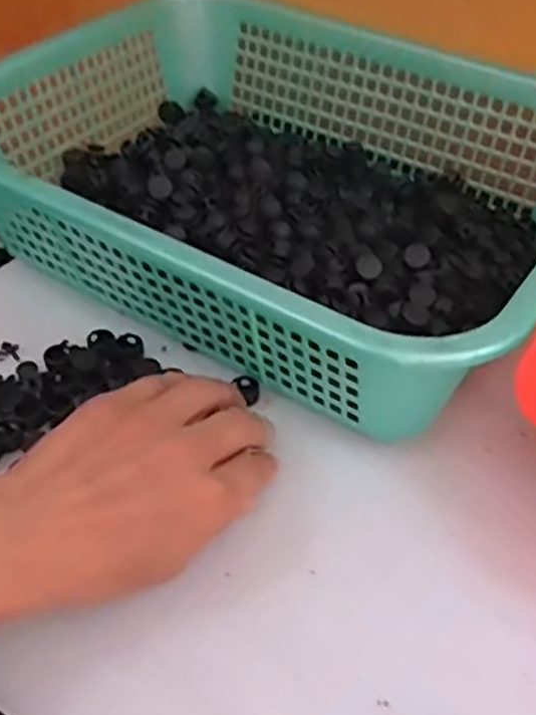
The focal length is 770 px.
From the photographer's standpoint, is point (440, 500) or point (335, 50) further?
point (335, 50)

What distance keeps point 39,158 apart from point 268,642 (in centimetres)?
39.1

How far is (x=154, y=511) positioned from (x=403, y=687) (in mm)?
136

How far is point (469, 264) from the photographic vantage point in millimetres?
494

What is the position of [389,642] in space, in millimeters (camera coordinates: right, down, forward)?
(57, 132, 348)

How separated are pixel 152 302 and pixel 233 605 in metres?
0.187

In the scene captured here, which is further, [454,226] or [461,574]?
[454,226]

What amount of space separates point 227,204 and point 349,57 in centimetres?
16.6

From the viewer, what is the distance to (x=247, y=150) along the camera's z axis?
0.594 metres

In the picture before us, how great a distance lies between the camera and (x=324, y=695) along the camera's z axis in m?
0.332

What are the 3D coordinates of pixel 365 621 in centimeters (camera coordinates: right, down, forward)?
(4.7, 12.5, 35.6)

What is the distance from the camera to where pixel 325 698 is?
331 mm

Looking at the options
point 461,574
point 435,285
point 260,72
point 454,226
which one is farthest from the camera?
point 260,72

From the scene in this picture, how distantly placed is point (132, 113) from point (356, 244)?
248 millimetres

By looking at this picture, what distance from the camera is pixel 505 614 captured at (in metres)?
0.360

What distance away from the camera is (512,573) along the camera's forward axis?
377 millimetres

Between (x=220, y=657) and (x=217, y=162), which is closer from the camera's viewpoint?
(x=220, y=657)

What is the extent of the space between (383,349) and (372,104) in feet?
1.077

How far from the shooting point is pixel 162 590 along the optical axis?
363mm

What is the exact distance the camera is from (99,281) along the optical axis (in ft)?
1.583

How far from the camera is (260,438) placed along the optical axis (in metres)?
0.393

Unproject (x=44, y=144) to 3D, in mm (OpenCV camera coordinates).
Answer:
(-162, -154, 573)

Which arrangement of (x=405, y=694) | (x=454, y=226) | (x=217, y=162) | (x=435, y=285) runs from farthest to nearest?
(x=217, y=162) > (x=454, y=226) > (x=435, y=285) > (x=405, y=694)
